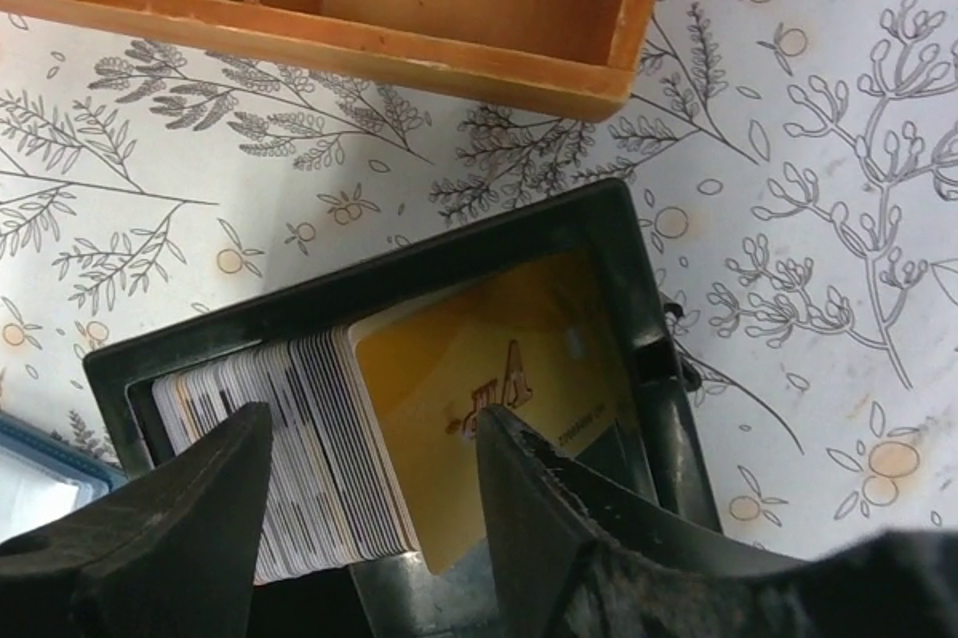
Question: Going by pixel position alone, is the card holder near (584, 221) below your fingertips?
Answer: No.

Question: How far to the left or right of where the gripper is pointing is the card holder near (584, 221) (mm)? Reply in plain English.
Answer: 39mm right, more or less.

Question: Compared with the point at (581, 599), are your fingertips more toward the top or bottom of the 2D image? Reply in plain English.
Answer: The fingertips are closer to the top edge than the point at (581, 599).

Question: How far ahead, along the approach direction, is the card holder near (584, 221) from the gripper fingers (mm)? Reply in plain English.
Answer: 16mm along the approach axis.

